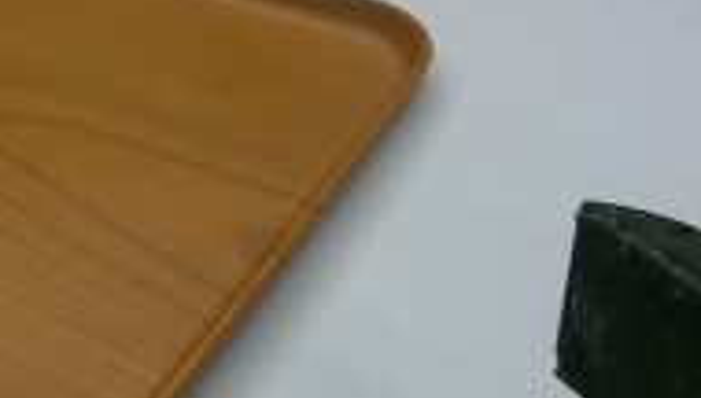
### Pixel (x=651, y=296) is how far from the camera? (in inches)
3.6in

### Camera-wise, pixel (x=415, y=241) or pixel (x=411, y=1), which is closer?
pixel (x=415, y=241)

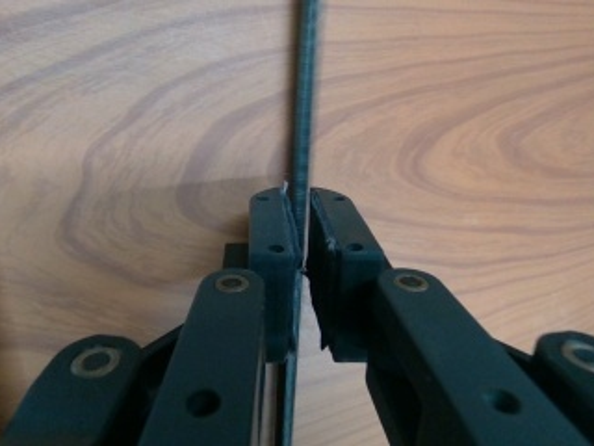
### Pixel (x=8, y=238) is how far from the camera? (in inches)
3.4in

### Camera-wise, pixel (x=375, y=67) or pixel (x=271, y=261), which is closer?
pixel (x=271, y=261)

